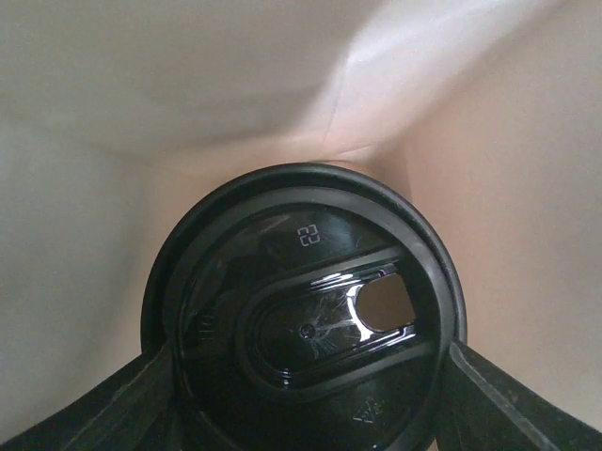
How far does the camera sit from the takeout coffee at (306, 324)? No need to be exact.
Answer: The camera is 9 cm from the takeout coffee at (306, 324).
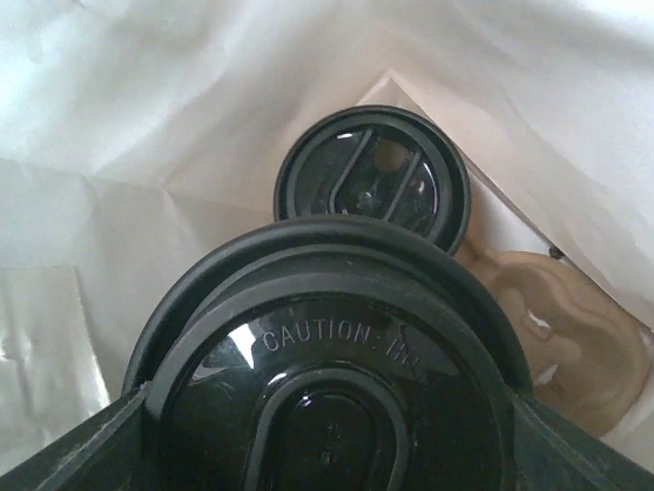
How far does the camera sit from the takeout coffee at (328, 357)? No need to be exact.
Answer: The camera is 8 cm from the takeout coffee at (328, 357).
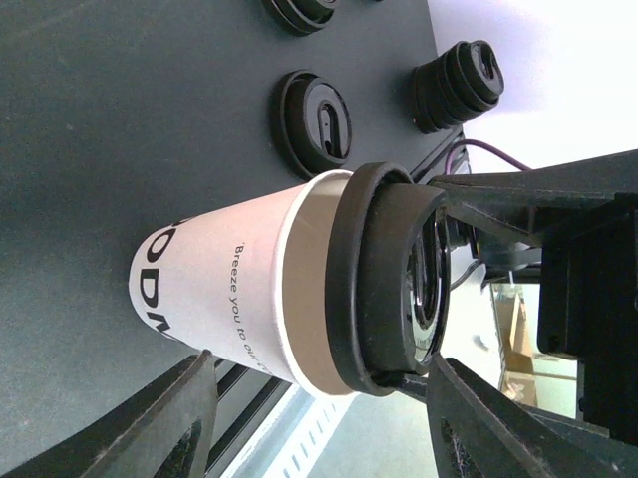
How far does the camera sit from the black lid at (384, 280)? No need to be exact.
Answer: The camera is 12 cm from the black lid at (384, 280).
